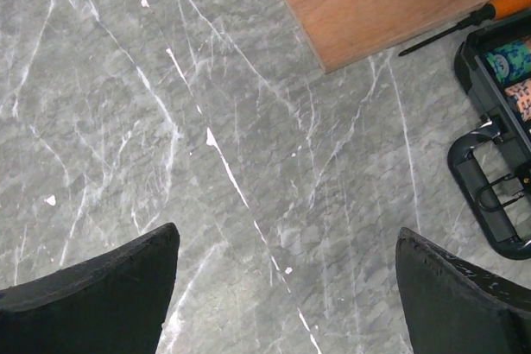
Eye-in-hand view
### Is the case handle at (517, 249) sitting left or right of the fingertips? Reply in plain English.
From what I can see, right.

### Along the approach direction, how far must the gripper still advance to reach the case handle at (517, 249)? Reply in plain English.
I'd say 10.5 cm.

